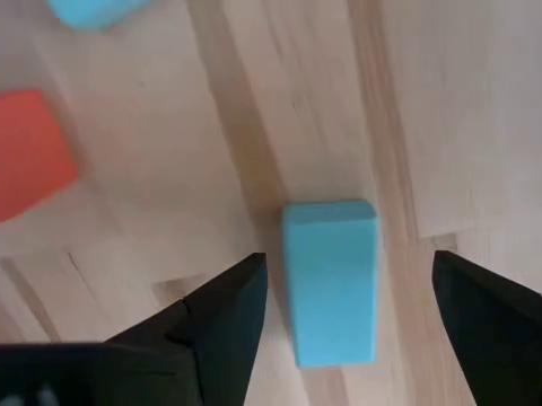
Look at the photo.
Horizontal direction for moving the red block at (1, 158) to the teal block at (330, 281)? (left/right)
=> right
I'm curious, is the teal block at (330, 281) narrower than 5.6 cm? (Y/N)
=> Y.
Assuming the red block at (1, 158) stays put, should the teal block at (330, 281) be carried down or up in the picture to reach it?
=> up
